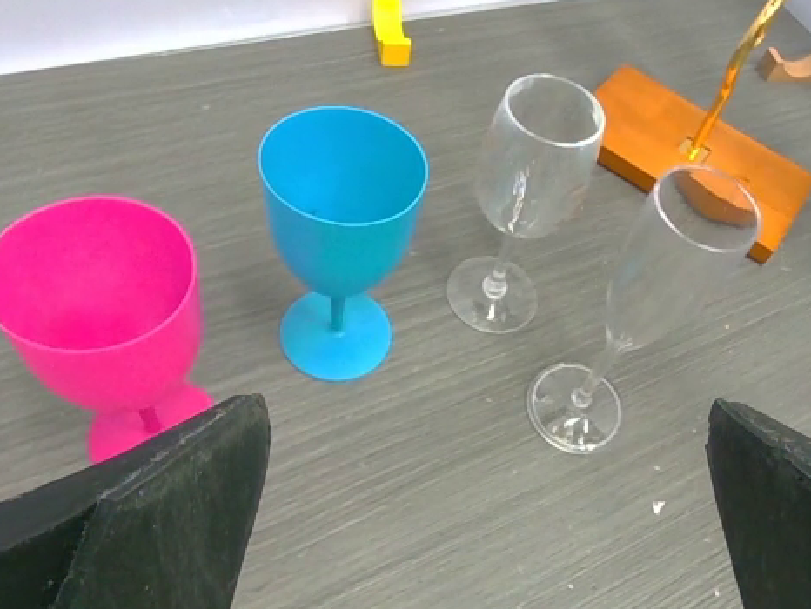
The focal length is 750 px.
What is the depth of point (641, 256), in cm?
36.0
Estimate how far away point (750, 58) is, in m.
0.814
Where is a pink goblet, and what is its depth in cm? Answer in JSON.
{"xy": [91, 305], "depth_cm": 37.9}
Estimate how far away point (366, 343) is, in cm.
51.2
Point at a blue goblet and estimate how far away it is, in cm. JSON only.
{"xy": [343, 162], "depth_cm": 42.6}
